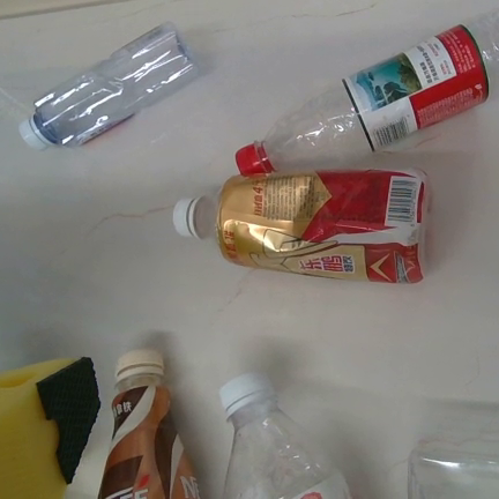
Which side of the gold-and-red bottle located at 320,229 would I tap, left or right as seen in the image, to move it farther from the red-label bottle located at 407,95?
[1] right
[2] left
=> 1
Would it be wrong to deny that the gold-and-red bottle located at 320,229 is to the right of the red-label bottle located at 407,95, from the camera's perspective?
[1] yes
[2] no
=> 2
